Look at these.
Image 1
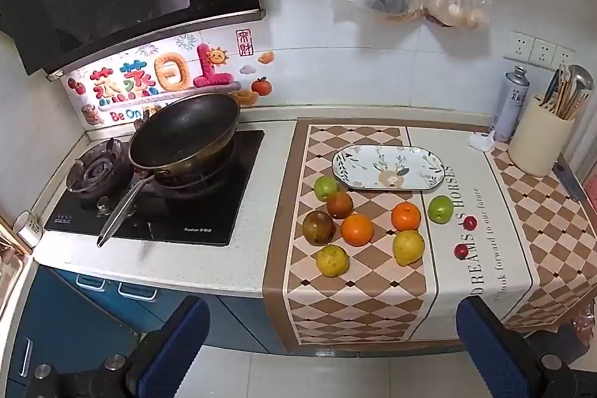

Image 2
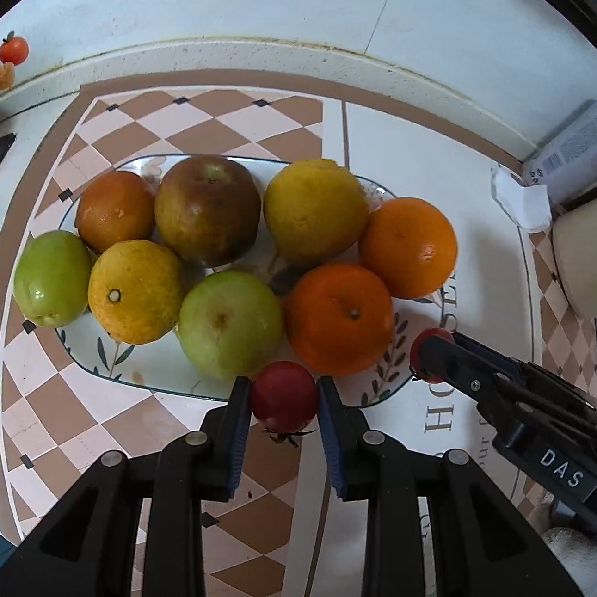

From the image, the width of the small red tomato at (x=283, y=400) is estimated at 1.2 inches.
